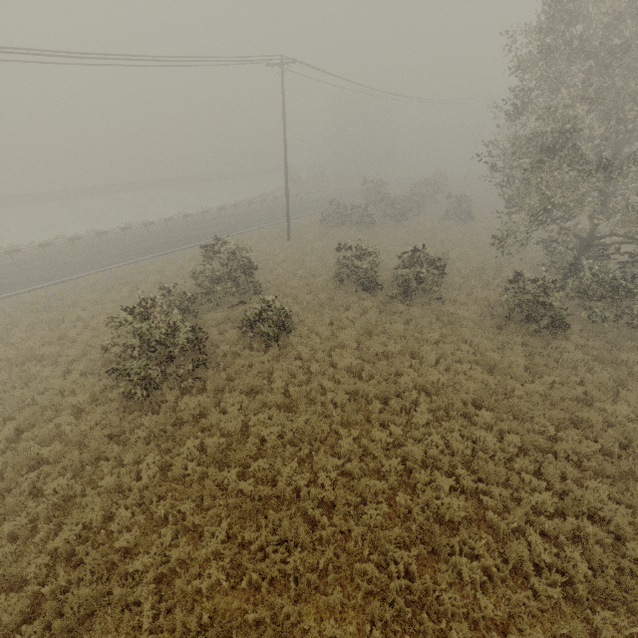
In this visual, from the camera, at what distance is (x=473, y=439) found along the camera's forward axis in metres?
9.55

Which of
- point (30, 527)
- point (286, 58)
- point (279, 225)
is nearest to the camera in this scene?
point (30, 527)

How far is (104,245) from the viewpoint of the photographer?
26.0 metres

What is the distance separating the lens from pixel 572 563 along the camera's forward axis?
6.62 metres

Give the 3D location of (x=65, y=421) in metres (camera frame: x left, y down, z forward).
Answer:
(8.25, 3.32, 10.38)

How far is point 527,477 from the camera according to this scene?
824 cm

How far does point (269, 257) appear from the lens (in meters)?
22.7

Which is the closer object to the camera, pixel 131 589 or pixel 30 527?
pixel 131 589

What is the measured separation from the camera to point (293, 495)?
8188mm

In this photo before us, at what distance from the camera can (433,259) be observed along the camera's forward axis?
15.4 metres

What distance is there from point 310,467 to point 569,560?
6.21 meters

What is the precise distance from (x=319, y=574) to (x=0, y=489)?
8685 millimetres

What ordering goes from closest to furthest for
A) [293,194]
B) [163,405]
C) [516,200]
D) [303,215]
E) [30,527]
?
[30,527] < [163,405] < [516,200] < [303,215] < [293,194]

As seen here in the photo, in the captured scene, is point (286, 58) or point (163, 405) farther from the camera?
point (286, 58)

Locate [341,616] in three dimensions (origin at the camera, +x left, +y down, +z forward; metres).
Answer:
(-0.44, 5.88, 6.30)

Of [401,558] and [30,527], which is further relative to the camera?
[30,527]

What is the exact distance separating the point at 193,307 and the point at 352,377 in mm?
8495

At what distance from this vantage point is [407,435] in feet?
32.1

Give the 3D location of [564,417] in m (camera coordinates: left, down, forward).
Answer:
(-7.88, 3.15, 10.23)

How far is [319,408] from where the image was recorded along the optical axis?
10.6m

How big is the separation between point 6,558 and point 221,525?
16.2ft

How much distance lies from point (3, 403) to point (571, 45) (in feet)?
79.9
